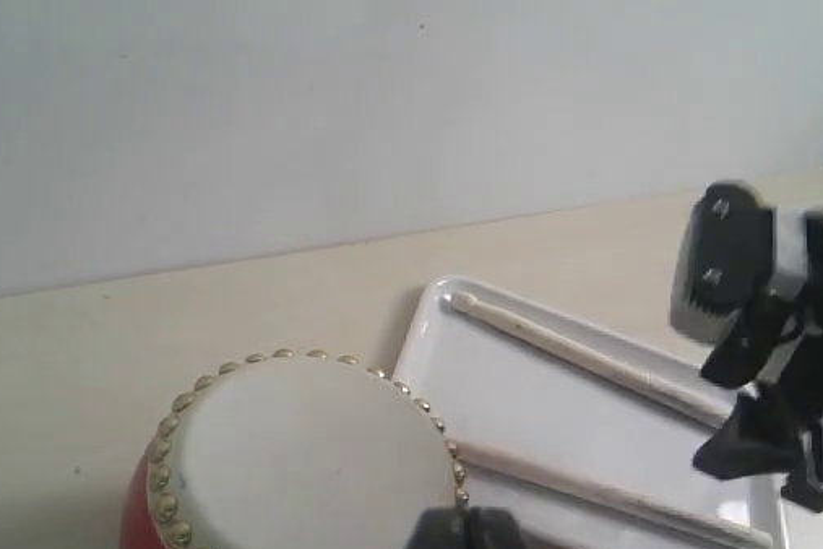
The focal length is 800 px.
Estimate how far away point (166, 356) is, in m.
0.463
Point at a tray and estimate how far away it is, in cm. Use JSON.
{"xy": [507, 397], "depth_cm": 52.5}
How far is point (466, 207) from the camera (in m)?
0.631
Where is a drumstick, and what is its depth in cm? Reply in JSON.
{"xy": [745, 540], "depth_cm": 49.5}
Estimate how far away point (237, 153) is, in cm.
47.4
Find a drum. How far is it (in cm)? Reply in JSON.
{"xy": [286, 478], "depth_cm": 30.4}
